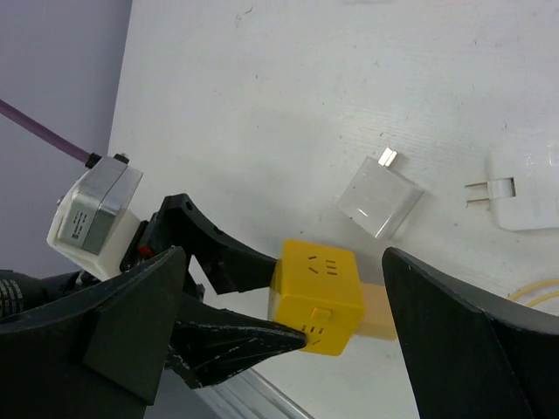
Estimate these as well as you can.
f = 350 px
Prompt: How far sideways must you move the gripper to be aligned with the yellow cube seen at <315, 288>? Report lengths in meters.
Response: For the yellow cube seen at <315, 288>: 0.021m right.

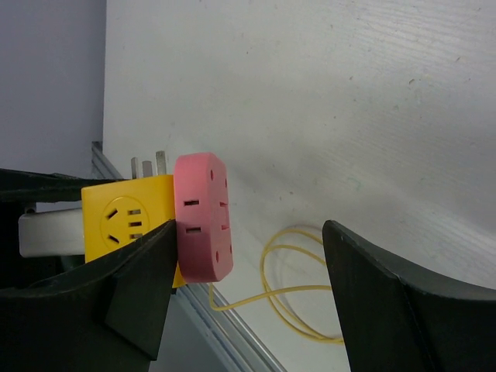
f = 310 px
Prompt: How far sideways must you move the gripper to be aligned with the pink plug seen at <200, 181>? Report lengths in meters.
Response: For the pink plug seen at <200, 181>: 0.024m left.

